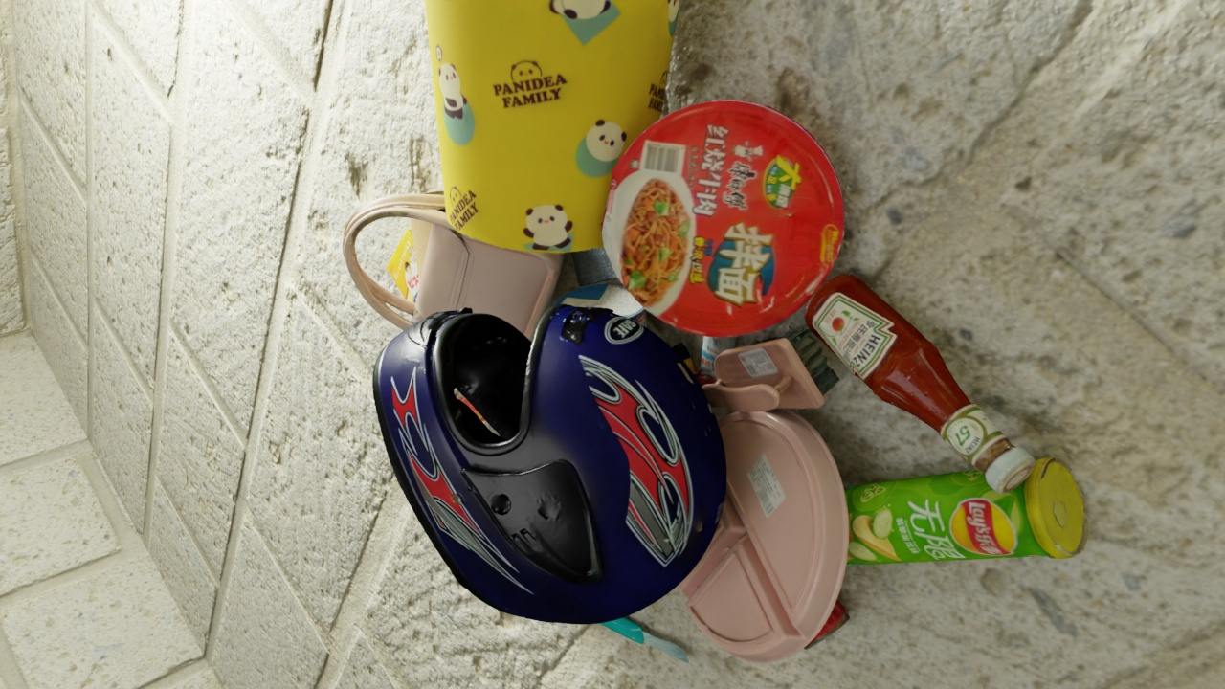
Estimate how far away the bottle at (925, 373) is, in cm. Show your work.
Edge pixels: (819, 288), (1025, 480)
Actual size ≈ 21.2 cm
Size in the image = sqrt((1025 - 819)^2 + (480 - 288)^2) = 282 px
Focal length ≈ 880 px
Depth = focal length * actual size / size in the image = 880 * 21.2 / 282 = 66.2 cm
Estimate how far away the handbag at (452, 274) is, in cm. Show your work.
Edge pixels: (345, 225), (537, 325)
Actual size ≈ 23.5 cm
Size in the image = sqrt((537 - 345)^2 + (325 - 225)^2) = 216 px
Depth = focal length * actual size / size in the image = 880 * 23.5 / 216 = 95.7 cm
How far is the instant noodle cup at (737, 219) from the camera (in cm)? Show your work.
Edge pixels: (602, 221), (843, 221)
Actual size ≈ 20.1 cm
Size in the image = 843 - 602 = 241 px
Depth = focal length * actual size / size in the image = 880 * 20.1 / 241 = 73.4 cm
